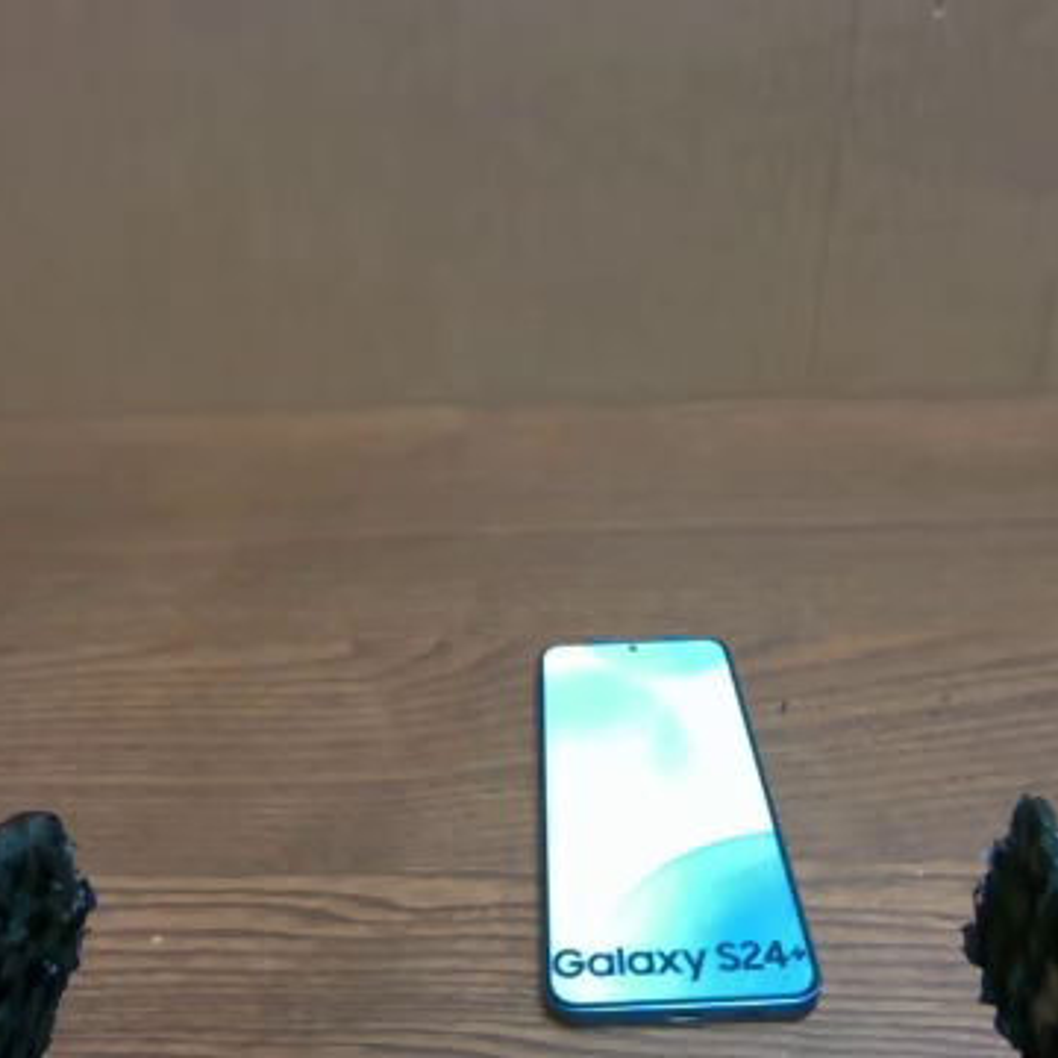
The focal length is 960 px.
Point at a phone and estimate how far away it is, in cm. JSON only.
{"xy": [680, 944], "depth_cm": 26.5}
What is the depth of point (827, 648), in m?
0.39
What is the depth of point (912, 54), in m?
0.52
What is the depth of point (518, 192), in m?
0.56
